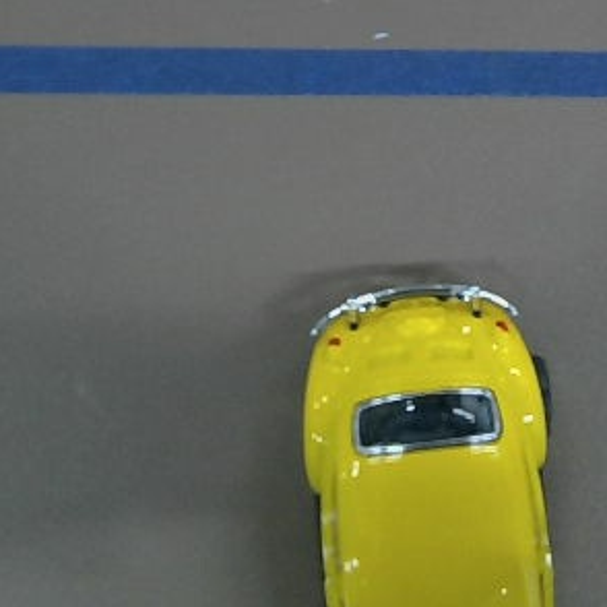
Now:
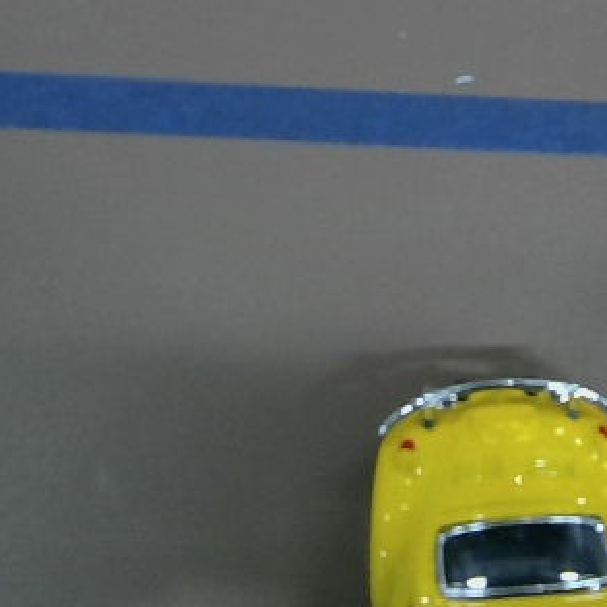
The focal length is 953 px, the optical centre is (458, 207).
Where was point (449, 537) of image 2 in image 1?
[364, 409]
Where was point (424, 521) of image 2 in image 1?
[345, 401]
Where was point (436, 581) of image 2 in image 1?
[353, 444]
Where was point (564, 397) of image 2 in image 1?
[467, 298]
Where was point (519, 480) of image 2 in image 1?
[425, 363]
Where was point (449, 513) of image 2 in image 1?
[366, 391]
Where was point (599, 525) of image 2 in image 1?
[490, 394]
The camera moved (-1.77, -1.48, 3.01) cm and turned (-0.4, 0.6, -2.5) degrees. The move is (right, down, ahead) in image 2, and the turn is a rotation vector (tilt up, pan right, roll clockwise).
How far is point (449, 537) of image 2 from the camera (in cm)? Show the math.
In image 1: (364, 409)
Lens distortion: small
With the camera's turn undone = (364, 409) rotated by (0.4, -0.6, 2.5) degrees = (345, 398)
Parallax in y = 398 − 537 = -139 px
Pixels from centre = 398 − 207 = 191 px
Depth = (focal length × move down − pixels from centre × move ahead) / parallax = (953 × (-1.48) − 191 × 3.01) / (-139) = (-1410.44 − 574.91) / (-139) = -1985.35 / (-139) = 14.3 cm
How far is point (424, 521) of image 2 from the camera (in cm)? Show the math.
In image 1: (345, 401)
Lens distortion: small
With the camera's turn undone = (345, 401) rotated by (0.4, -0.6, 2.5) degrees = (327, 389)
Parallax in y = 389 − 521 = -132 px
Pixels from centre = 389 − 207 = 182 px
Depth = (focal length × move down − pixels from centre × move ahead) / parallax = (953 × (-1.48) − 182 × 3.01) / (-132) = (-1410.44 − 547.82) / (-132) = -1958.26 / (-132) = 14.8 cm
